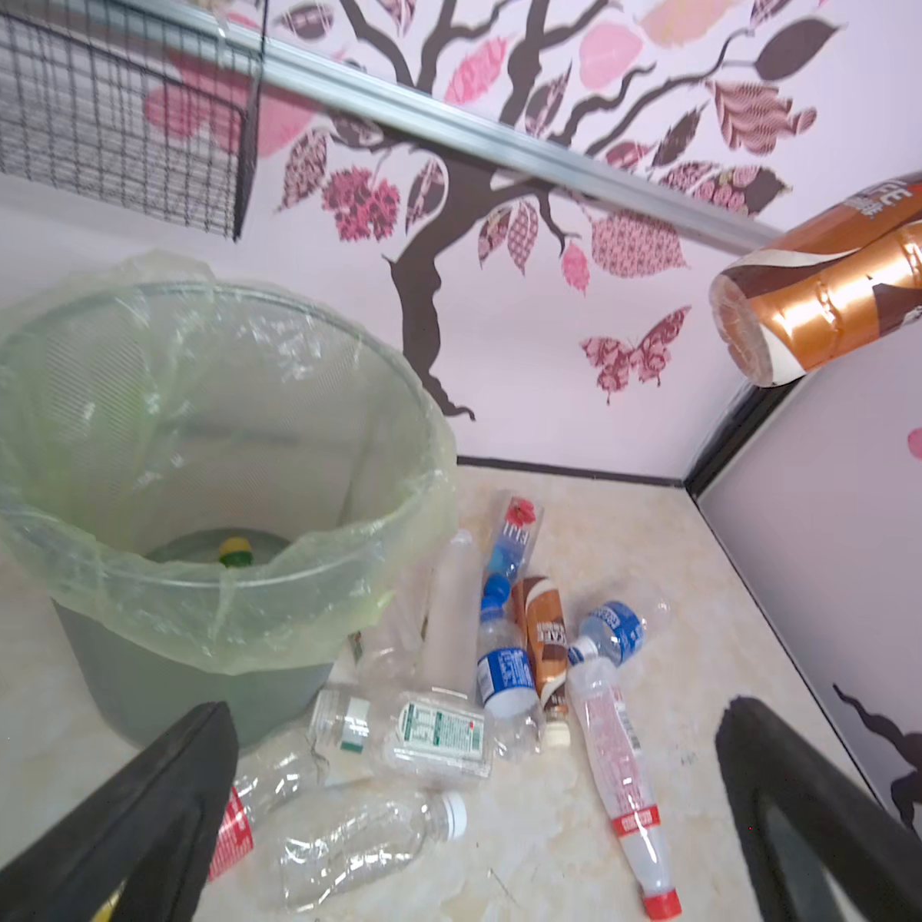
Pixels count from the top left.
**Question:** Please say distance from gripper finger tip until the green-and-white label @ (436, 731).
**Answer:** 40.6 cm

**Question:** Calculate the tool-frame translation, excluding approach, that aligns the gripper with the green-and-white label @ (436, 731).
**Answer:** 2.8 cm to the left, then 33.0 cm down

